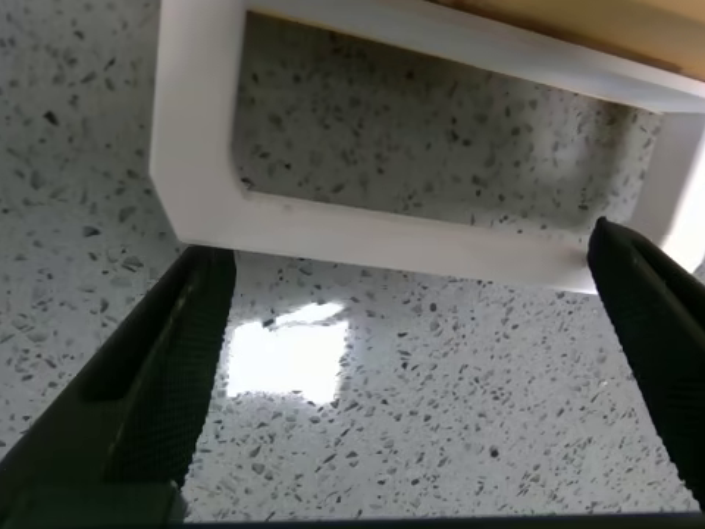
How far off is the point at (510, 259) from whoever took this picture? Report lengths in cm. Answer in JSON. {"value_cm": 12.1}
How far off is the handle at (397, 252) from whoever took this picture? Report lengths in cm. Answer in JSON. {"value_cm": 11.5}
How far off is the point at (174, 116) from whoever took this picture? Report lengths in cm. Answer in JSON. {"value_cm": 9.5}
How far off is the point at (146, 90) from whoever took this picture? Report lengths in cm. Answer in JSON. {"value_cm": 13.0}
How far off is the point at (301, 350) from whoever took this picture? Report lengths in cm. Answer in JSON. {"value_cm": 15.8}
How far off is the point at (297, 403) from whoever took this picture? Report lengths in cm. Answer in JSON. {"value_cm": 16.3}
